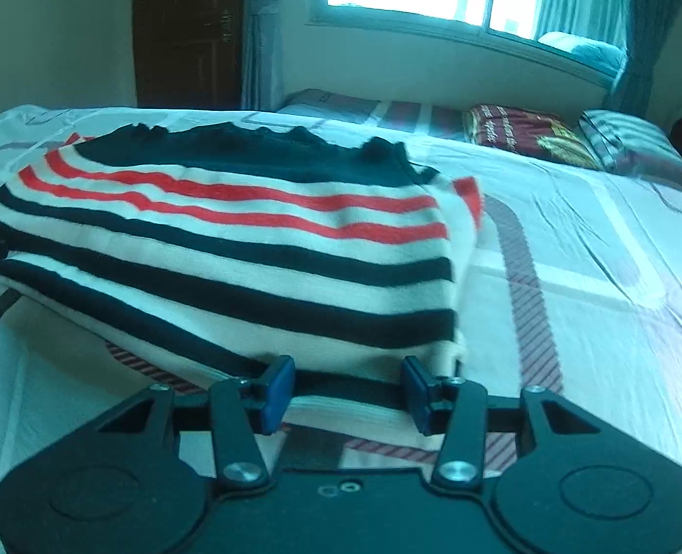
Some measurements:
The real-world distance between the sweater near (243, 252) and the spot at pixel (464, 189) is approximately 185mm.
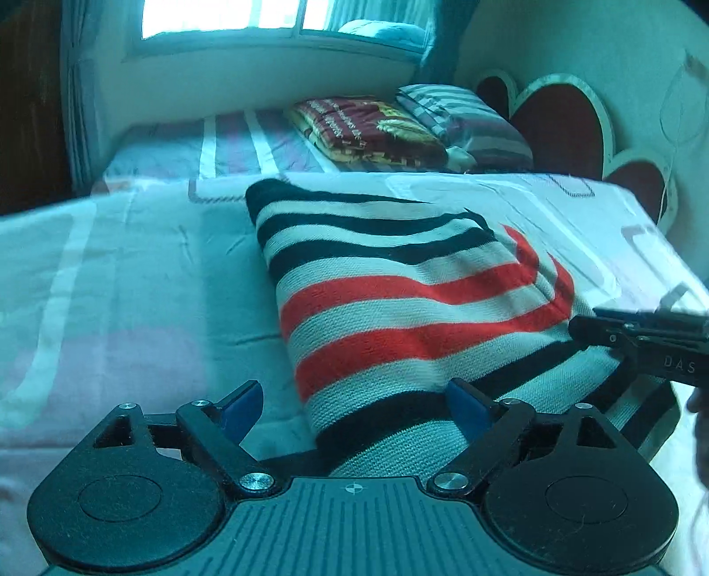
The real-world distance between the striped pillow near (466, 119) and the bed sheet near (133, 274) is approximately 1420mm.
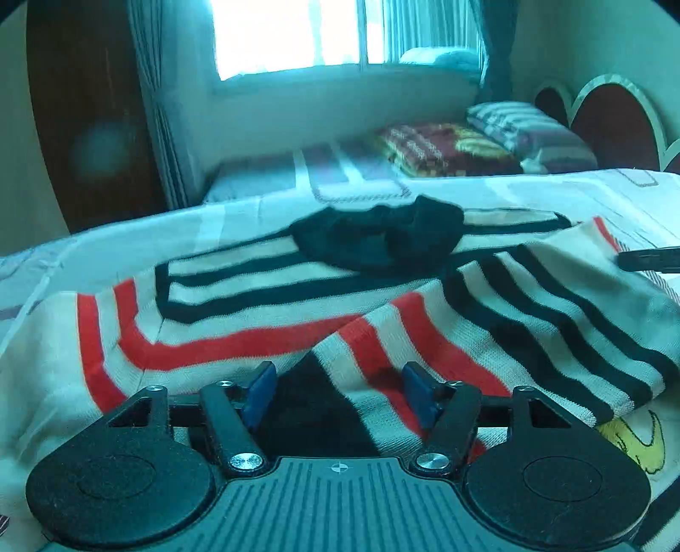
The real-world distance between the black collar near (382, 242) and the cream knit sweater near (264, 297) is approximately 101mm.
